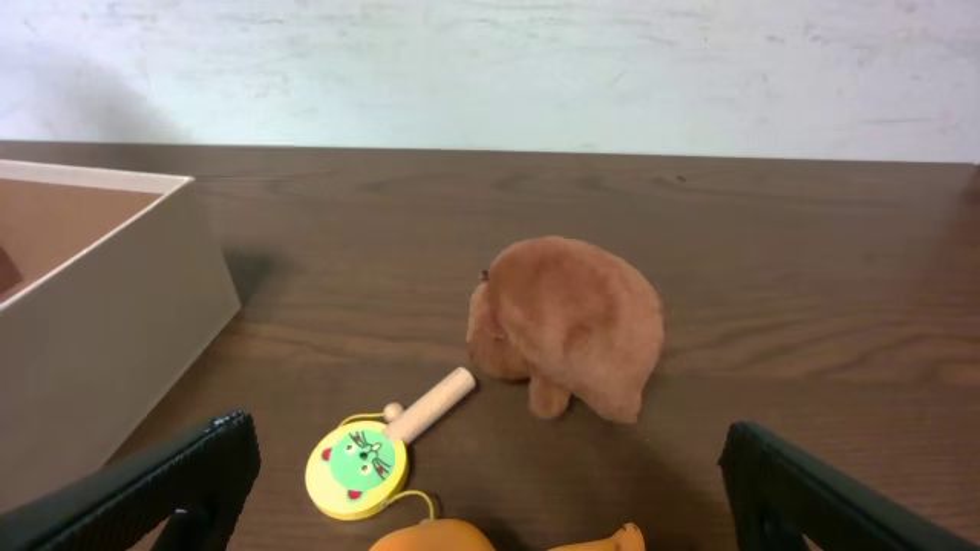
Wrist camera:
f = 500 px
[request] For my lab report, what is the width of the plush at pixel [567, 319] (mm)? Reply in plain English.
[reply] The real width of the plush at pixel [567, 319] is roughly 105 millimetres.
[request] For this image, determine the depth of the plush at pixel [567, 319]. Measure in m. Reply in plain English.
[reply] Looking through the camera, the plush at pixel [567, 319] is about 0.245 metres away.
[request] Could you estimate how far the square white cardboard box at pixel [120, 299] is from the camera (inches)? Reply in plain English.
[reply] Along the camera's viewing axis, the square white cardboard box at pixel [120, 299] is 9.9 inches out.
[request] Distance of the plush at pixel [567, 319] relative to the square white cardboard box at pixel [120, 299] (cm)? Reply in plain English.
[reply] Measured point to point, the square white cardboard box at pixel [120, 299] and the plush at pixel [567, 319] are 22.7 centimetres apart.
